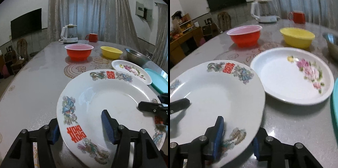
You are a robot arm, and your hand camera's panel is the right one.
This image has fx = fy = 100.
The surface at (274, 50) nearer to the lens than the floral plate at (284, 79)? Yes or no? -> no
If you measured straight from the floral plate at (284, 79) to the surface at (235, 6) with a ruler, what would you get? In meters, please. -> They're about 2.238 meters apart.
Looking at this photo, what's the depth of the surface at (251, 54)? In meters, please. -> Its depth is about 0.277 meters.
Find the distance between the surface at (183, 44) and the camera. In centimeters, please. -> The camera is 216.0 centimeters from the surface at (183, 44).
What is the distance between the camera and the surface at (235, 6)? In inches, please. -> Around 65.2 inches.
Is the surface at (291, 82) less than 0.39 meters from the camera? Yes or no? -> yes
